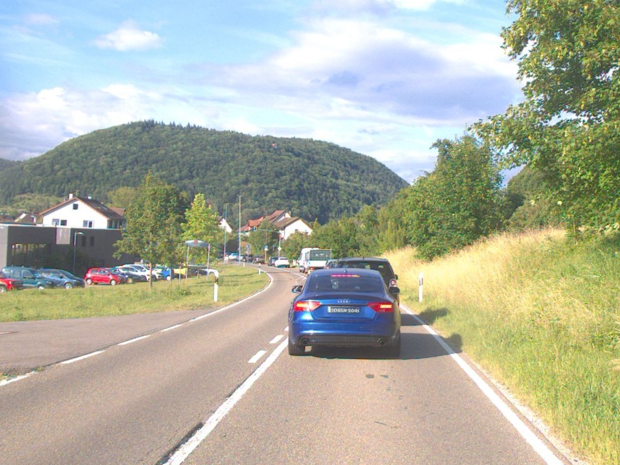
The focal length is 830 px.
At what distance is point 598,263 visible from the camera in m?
20.1

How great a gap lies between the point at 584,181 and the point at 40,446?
18645 millimetres

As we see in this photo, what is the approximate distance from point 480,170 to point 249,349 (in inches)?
1529

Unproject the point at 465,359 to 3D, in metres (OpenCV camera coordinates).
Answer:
(2.47, 1.92, 13.06)

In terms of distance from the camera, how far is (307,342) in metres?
12.7

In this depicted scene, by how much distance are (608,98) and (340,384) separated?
412 inches

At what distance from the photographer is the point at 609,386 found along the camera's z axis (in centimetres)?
869

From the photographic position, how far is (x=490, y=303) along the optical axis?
73.2 feet

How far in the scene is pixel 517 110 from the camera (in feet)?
70.9

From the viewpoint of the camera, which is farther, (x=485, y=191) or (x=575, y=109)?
(x=485, y=191)

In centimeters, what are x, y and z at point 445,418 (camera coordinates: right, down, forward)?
(133, 174, 804)

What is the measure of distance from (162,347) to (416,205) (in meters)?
45.7

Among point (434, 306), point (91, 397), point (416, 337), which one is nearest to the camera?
point (91, 397)

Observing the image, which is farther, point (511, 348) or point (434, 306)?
point (434, 306)

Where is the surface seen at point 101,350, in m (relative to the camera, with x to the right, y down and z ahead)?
(-3.39, 1.85, 13.97)

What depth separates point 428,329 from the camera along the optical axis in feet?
62.5

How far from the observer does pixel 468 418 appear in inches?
319

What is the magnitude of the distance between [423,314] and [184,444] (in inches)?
716

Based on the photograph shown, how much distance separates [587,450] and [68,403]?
5.23 meters

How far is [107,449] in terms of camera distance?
6.76 metres

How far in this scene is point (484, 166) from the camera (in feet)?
170

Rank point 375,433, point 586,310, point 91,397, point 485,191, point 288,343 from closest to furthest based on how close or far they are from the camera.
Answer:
point 375,433, point 91,397, point 586,310, point 288,343, point 485,191

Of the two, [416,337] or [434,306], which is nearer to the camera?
[416,337]
